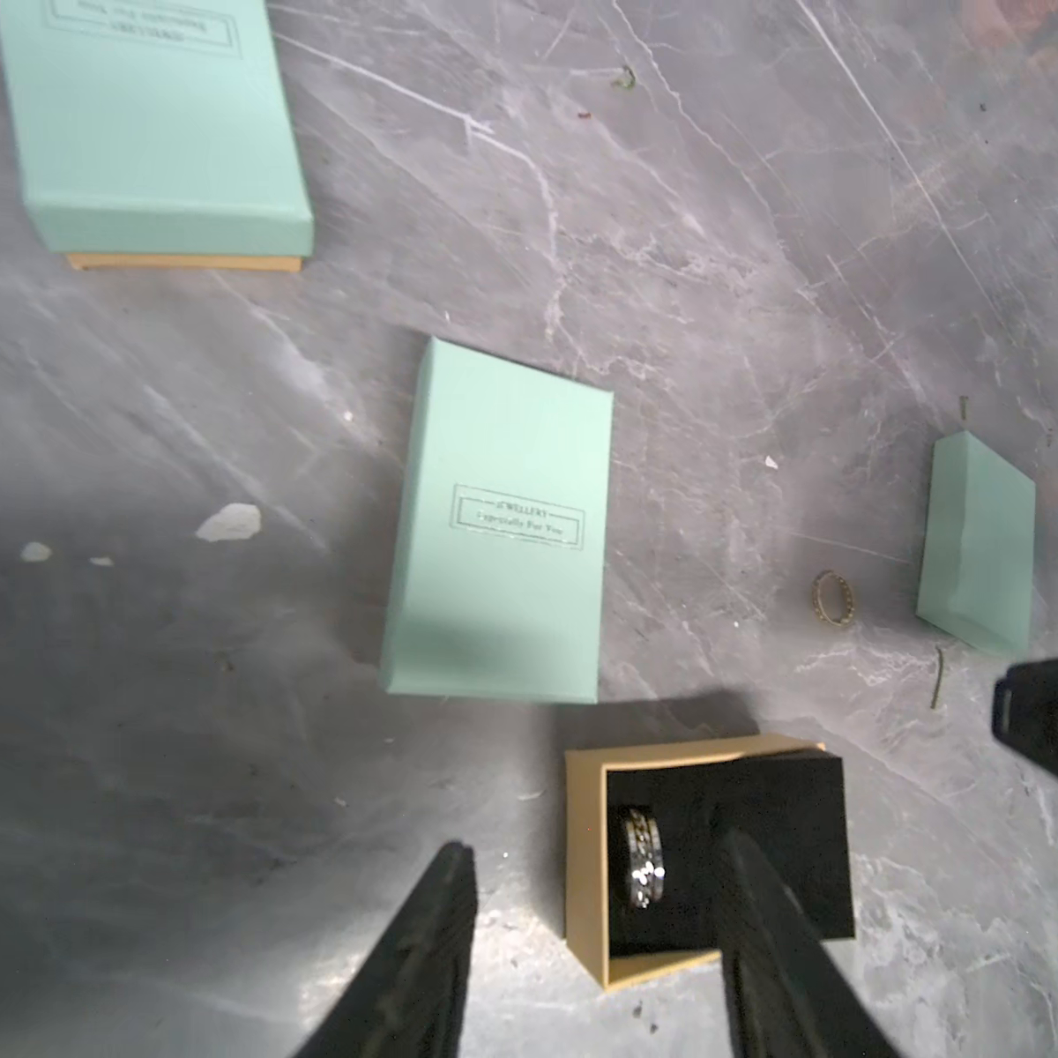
greater camera distance (the open tan box, the mint lid): the mint lid
the mint lid major axis length: 8.3cm
the mint lid @ (976, 549)–the open tan box @ (584, 915) distance: 20.6cm
